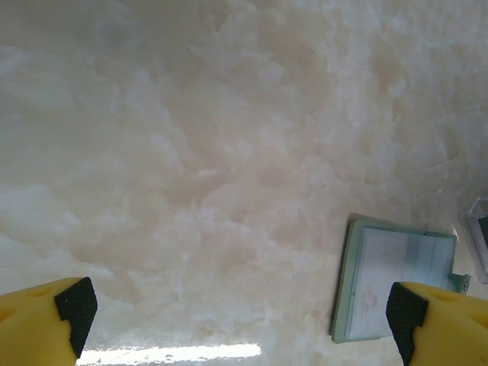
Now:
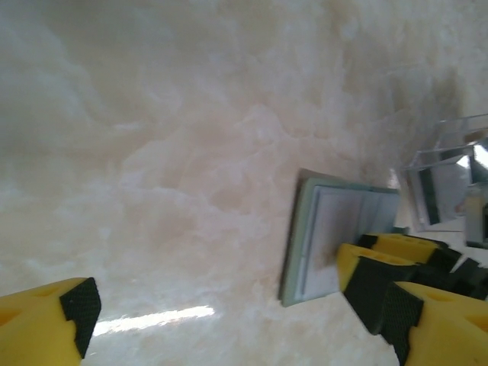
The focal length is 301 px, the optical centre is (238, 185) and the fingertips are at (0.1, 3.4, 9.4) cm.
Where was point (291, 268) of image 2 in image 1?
[341, 305]
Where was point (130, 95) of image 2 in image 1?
[211, 148]
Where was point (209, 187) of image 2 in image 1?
[269, 224]
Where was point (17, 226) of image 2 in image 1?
[126, 245]
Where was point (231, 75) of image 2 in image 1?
[290, 131]
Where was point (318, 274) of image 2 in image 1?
[367, 314]
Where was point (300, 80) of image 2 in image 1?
[351, 133]
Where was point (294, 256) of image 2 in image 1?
[344, 293]
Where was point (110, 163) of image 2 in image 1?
[194, 200]
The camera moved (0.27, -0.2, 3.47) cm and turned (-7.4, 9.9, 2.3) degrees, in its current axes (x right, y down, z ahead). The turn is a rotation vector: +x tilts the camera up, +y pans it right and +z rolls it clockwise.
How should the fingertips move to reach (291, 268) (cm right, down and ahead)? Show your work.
In image 1: (341, 305)
Lens distortion: small
Corrected for the turn = (341, 305) rotated by (7.4, -9.9, -2.3) degrees = (286, 255)
Parallax in y = 255 - 268 = -13 px
Pixels from centre = 255 - 185 = 70 px
Depth = (focal length * move down - pixels from centre * move ahead) / parallax = (301 * (-0.2) - 70 * 3.47) / (-13) = (-60.2 - 242.9) / (-13) = -303.1 / (-13) = 23.3 cm
Right of the camera = (x - centre x) * depth / focal length = (291 - 238) * 23.3 / 301 = 4.1 cm
Down from the camera = (y - centre y) * depth / focal length = (268 - 185) * 23.3 / 301 = 6.4 cm
Offset = (right, down, depth) - fingertips = (4.1, 6.4, 23.3) - (0.1, 3.4, 9.4) = (4.0, 3.0, 13.9) cm
Between the fingers? no
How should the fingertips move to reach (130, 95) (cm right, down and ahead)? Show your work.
In image 1: (211, 148)
Lens distortion: small, but there's too little parallax to triangulate reliably
Depth ~ 15.0 cm
Right of the camera = (x - centre x) * depth / focal length = (130 - 238) * 15.0 / 301 = -5.4 cm
Down from the camera = (y - centre y) * depth / focal length = (95 - 185) * 15.0 / 301 = -4.5 cm
Offset = (right, down, depth) - fingertips = (-5.4, -4.5, 15.0) - (0.1, 3.4, 9.4) = (-5.5, -7.9, 5.6) cm
Between the fingers? no
